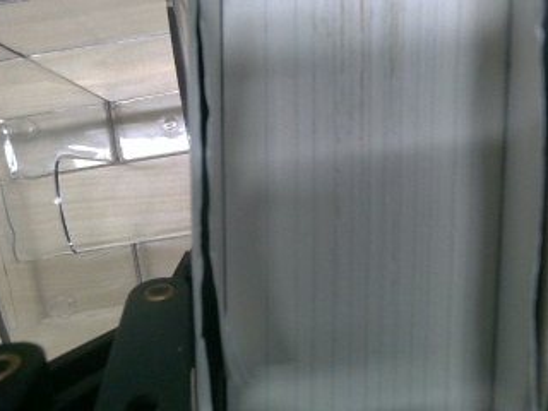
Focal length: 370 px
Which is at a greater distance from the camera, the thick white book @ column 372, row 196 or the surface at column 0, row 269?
The surface at column 0, row 269.
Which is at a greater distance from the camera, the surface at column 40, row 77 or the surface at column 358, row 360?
The surface at column 40, row 77.
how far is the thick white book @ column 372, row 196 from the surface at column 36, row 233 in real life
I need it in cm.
26.3 cm.
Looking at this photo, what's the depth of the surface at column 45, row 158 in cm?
25.0 cm.
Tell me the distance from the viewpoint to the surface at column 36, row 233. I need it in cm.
25.3 cm.
